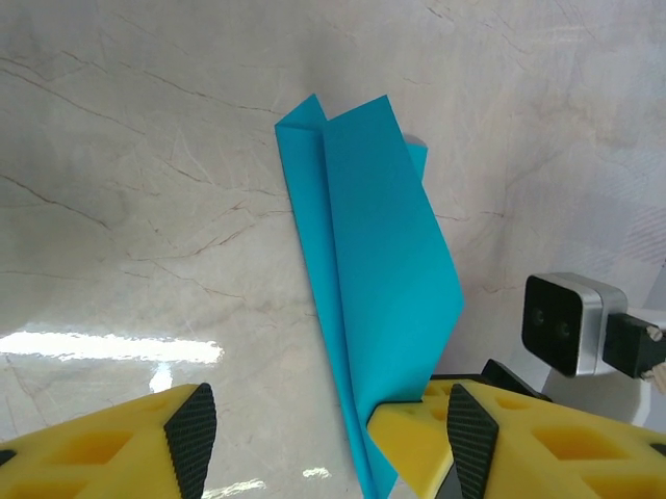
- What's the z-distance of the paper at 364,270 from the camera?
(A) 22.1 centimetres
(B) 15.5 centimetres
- (B)
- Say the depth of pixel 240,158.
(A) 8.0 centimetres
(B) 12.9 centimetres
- (B)
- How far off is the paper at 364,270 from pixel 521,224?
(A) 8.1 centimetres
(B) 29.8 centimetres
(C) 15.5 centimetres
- (C)
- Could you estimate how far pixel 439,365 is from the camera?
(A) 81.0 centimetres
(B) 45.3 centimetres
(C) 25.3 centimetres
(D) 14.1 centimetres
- (C)
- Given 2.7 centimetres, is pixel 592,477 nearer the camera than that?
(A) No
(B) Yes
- (A)
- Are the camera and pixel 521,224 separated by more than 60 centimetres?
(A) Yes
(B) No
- (B)
